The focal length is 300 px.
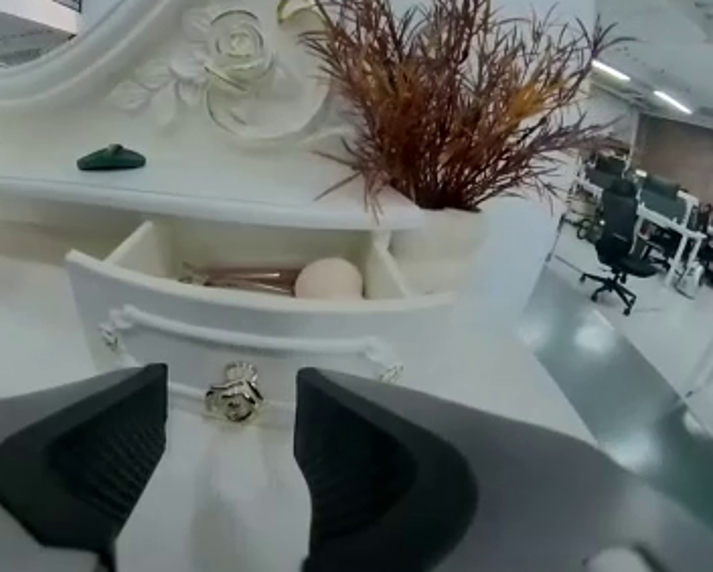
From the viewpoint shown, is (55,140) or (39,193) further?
(55,140)

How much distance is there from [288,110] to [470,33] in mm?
156

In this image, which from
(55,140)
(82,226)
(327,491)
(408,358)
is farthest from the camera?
(82,226)

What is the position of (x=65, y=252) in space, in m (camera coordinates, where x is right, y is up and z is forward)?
(-0.264, 0.020, 0.199)

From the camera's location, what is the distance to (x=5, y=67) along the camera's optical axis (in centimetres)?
11.7

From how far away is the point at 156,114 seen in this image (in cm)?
20.7

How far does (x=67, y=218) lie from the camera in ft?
0.738

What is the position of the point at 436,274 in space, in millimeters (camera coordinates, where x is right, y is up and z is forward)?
(66, 8, 268)

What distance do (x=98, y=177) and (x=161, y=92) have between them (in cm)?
11.6

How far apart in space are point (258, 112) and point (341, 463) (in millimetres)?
258

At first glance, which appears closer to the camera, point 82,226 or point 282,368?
point 282,368

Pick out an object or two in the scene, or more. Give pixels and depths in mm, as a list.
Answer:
- dried reddish plant (452, 78): 177 mm
- small drawer (242, 329): 105 mm
- pale round puff (327, 280): 188 mm

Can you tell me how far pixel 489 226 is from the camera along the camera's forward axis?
0.880ft

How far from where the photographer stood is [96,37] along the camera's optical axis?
14.0cm

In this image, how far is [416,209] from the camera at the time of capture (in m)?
0.190

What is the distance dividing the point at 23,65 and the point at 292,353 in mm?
360

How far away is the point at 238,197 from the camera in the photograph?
15.3cm

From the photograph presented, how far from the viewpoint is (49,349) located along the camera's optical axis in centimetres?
12.5
